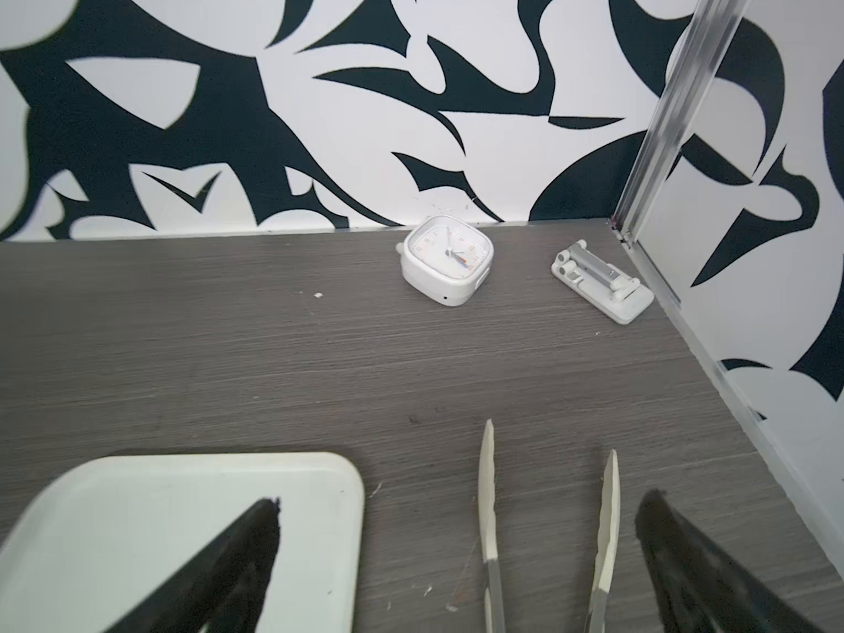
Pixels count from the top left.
**Question:** If the gripper fingers can only open to 45mm, is the white clock narrow enough to fit between them?
**Answer:** nope

**Question:** Which horizontal direction in the frame leads the white tray at (x=123, y=518) to the white clock?
**Answer:** right

**Question:** Does the white clock have to move farther from or closer to the camera to get to the white tray at (x=123, y=518)?
**Answer:** closer

**Question:** On the screen, to get to the white tray at (x=123, y=518), which vertical direction does the white clock need to take?
**Answer:** down

